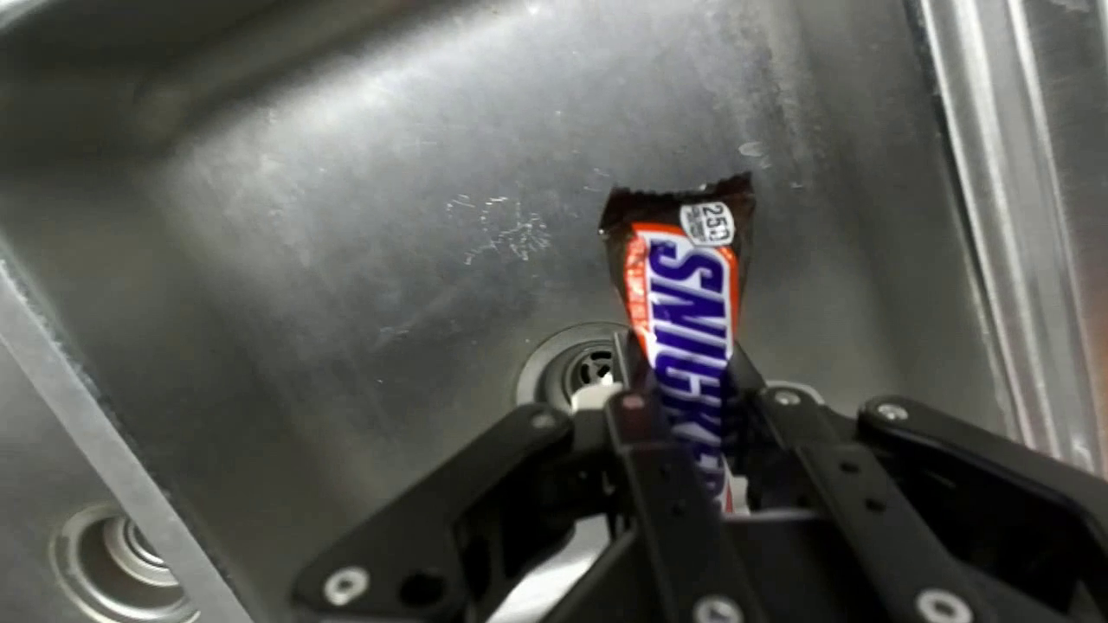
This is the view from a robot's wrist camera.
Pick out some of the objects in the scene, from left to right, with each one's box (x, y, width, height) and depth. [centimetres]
- stainless steel sink: [0, 0, 1034, 621], 38.2 cm
- metal sink drain: [516, 322, 110, 90], 41.0 cm

